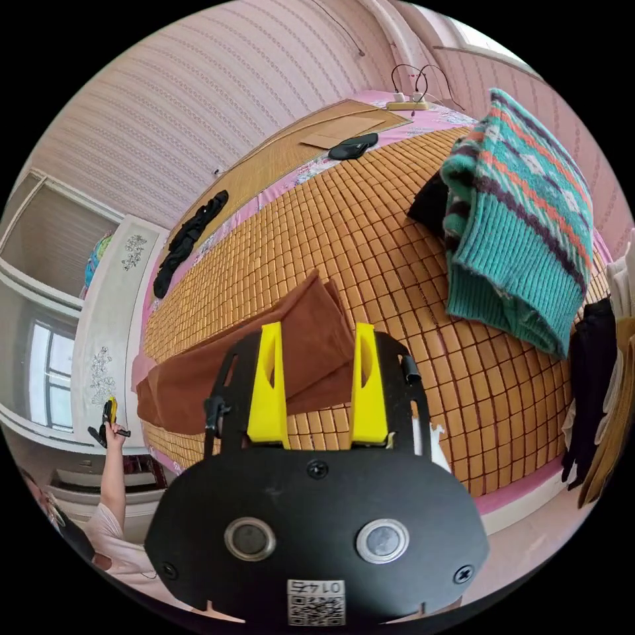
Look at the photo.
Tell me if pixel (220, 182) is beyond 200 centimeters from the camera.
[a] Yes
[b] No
b

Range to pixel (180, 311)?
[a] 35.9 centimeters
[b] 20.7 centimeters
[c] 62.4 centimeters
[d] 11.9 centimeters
c

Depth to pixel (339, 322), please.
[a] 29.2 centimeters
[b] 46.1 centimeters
a

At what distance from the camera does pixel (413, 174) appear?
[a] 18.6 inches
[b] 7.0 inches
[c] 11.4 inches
c

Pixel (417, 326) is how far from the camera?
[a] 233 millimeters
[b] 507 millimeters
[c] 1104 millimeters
a

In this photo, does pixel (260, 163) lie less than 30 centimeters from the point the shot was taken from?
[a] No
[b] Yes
a

